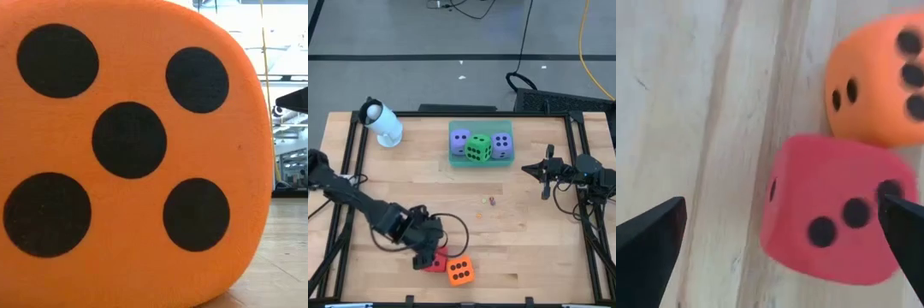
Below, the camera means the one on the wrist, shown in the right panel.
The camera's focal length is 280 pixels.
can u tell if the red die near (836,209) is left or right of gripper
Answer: right
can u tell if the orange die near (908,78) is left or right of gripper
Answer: right
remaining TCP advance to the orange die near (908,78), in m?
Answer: 0.072 m
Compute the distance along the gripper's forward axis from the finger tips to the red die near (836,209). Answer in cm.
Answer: 3.7 cm
